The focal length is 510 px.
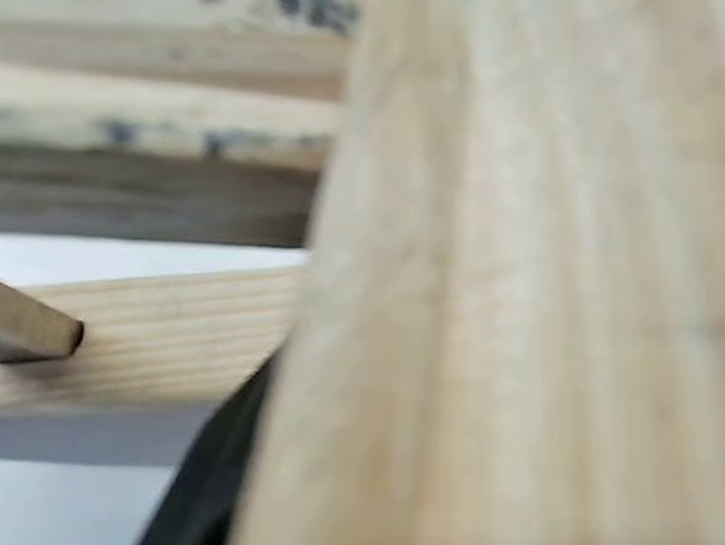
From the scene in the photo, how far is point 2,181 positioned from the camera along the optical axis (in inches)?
2.45

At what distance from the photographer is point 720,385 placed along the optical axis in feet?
0.145

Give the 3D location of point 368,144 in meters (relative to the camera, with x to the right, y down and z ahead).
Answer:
(0.001, -0.013, 0.053)

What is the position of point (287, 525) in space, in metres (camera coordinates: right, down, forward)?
(-0.006, 0.022, 0.048)

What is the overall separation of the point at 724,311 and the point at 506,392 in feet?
0.080

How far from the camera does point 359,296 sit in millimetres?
52

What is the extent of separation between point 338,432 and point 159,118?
0.036 metres

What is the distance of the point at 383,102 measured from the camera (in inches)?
2.18

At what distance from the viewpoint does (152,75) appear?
0.058m

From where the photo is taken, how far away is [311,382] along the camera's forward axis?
2.04 inches

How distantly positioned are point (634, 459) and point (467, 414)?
15 mm

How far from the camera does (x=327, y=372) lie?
51 mm

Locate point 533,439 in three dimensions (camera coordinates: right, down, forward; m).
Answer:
(0.015, 0.015, 0.045)

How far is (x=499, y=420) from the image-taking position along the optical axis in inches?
1.82

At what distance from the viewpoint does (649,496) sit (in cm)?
4.2
